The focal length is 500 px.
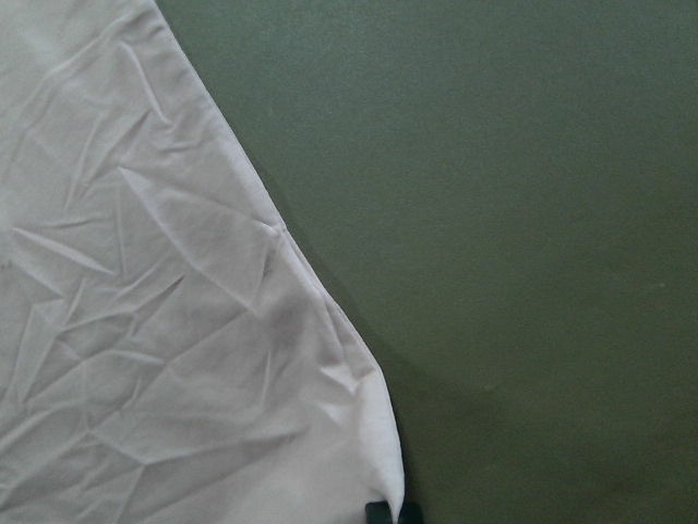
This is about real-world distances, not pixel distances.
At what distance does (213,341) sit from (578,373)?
0.142m

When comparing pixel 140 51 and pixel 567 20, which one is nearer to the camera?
pixel 567 20

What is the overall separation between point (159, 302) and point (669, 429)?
7.94 inches

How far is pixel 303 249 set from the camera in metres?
0.206

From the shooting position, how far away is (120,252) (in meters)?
0.215

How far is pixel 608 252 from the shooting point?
192mm

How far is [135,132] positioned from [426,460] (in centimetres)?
18.2

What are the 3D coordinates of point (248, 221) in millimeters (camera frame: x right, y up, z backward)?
(-43, 16, -210)

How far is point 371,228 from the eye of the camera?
0.204 metres

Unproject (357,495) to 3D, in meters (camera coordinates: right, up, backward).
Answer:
(0.003, -0.088, -0.188)

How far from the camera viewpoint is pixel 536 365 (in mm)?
190

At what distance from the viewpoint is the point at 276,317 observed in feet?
0.667

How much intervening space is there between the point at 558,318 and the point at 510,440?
49mm

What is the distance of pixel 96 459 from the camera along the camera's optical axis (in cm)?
20.6

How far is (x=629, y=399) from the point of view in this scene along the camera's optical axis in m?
0.184

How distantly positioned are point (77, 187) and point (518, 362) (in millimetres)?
198

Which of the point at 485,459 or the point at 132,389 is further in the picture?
the point at 132,389

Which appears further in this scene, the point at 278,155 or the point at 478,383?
the point at 278,155

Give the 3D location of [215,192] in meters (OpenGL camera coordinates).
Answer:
(-0.057, 0.029, -0.213)

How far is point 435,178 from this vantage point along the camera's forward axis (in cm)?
20.3

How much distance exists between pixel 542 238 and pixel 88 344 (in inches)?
7.49
